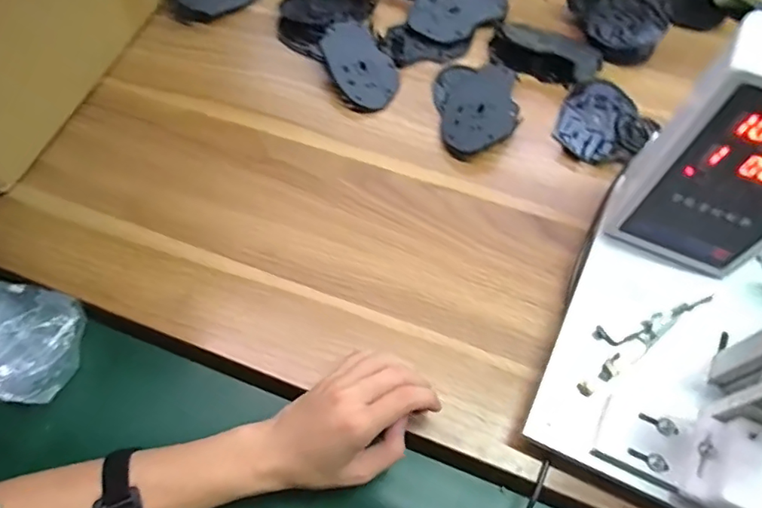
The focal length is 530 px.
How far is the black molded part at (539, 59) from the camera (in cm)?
58.6
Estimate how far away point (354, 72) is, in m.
0.581
